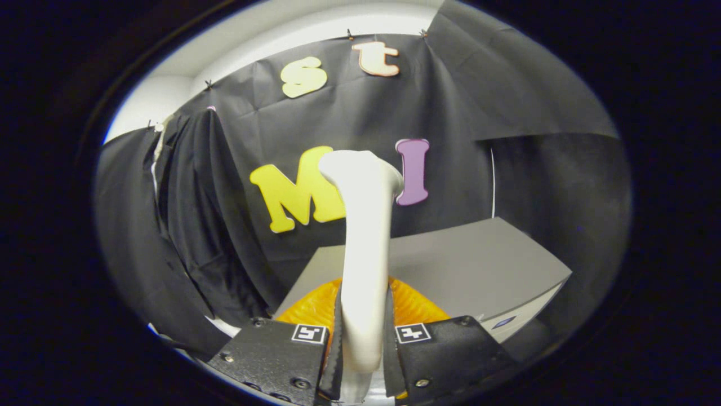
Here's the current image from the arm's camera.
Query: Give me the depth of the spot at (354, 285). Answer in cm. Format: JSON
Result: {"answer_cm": 10.7}
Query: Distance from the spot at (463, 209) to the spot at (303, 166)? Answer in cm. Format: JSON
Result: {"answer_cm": 67.6}
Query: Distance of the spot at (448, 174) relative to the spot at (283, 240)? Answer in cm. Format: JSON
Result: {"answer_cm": 74.2}
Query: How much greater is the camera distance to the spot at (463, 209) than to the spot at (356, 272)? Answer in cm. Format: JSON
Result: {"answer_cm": 58.1}
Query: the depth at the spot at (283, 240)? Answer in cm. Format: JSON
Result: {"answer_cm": 69.4}
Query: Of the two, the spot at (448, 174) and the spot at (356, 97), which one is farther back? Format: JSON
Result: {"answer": "spot at (448, 174)"}
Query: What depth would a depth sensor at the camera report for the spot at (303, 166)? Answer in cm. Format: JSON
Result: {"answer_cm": 62.8}
